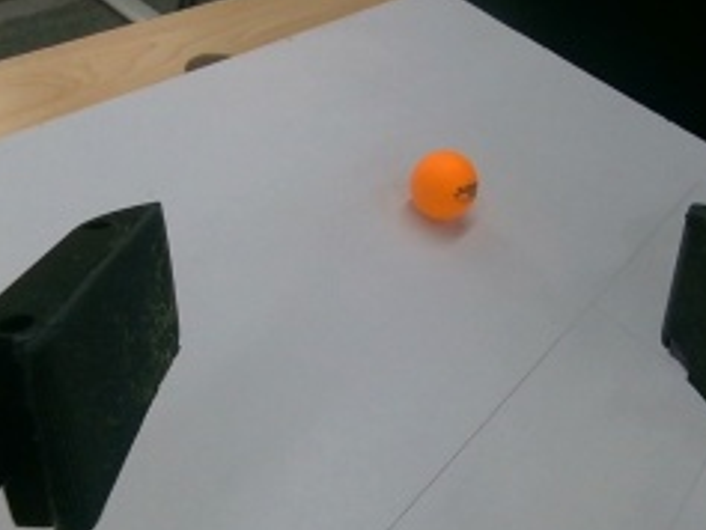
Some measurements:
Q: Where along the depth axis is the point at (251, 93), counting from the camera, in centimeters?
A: 45 centimeters
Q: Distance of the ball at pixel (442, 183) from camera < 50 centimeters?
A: Yes
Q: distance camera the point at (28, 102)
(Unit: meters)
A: 0.43 meters
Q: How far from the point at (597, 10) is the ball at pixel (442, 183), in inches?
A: 39 inches
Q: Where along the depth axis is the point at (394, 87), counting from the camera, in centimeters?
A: 49 centimeters
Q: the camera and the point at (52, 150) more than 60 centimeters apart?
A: No
